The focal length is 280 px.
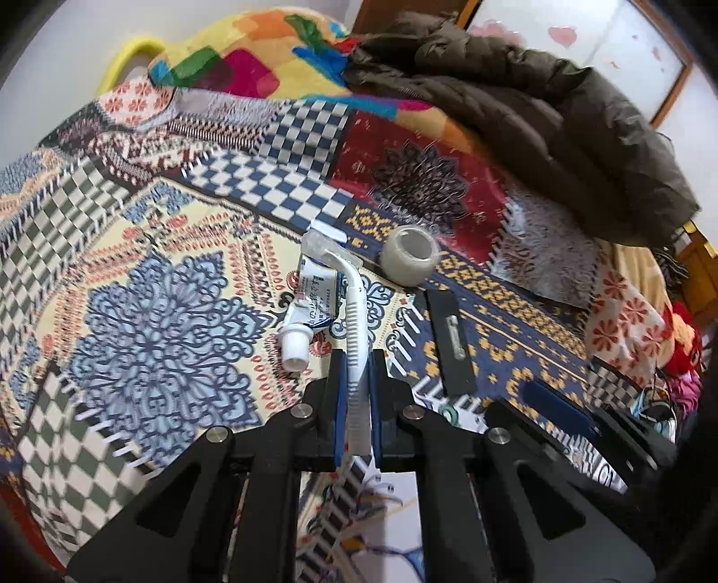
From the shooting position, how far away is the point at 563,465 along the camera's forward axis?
45mm

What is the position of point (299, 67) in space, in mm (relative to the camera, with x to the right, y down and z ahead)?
(-98, -363, 335)

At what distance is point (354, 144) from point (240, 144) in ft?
0.492

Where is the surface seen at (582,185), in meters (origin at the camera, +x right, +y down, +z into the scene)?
(0.241, -0.112, 0.209)

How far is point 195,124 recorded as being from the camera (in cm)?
31.0

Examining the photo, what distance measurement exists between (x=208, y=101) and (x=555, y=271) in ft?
1.769

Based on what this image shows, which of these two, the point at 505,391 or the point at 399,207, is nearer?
the point at 505,391

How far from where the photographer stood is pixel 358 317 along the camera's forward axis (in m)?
0.121

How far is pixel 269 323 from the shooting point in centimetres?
14.4

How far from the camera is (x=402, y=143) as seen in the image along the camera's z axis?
0.261 meters

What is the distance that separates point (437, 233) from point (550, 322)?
0.154 meters

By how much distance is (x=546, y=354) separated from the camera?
19.3 centimetres

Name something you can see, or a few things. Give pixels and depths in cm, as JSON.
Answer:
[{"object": "toothpaste tube", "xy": [314, 301], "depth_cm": 14.8}, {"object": "white razor", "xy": [355, 314], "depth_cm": 12.2}, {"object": "bed quilt", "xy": [171, 341], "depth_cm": 12.2}]

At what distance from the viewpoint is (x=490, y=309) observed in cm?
19.8

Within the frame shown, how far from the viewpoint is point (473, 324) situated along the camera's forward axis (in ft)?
0.607

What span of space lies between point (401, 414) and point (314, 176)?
0.934 feet

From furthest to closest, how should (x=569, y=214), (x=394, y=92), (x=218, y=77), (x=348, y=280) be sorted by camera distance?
(x=218, y=77), (x=394, y=92), (x=569, y=214), (x=348, y=280)

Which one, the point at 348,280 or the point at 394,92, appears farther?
the point at 394,92
